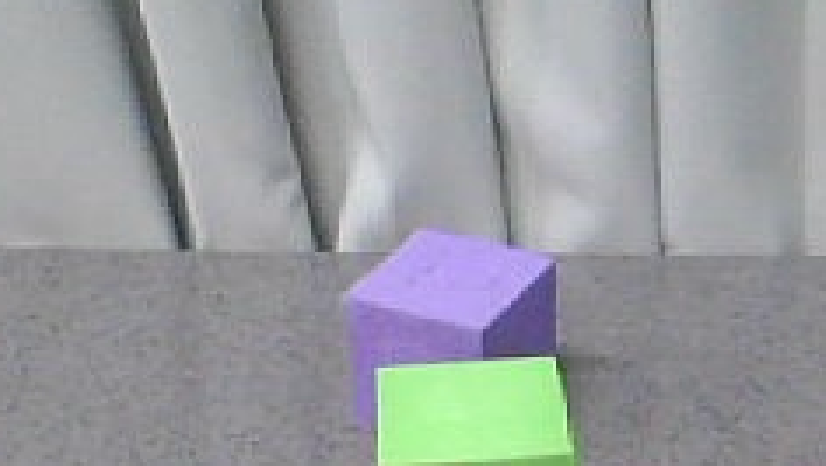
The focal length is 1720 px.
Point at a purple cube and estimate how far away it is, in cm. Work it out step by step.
Position in the image: (446, 299)
Endpoints: (351, 346), (551, 263)
Apparent size = sqrt((551 - 351)^2 + (346 - 263)^2) = 217 px
Real size ≈ 8.0 cm
Depth = focal length * real size / apparent size = 1720 * 8.0 / 217 = 63.4 cm
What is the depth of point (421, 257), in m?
0.65
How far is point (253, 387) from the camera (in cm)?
68.6
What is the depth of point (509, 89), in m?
0.75
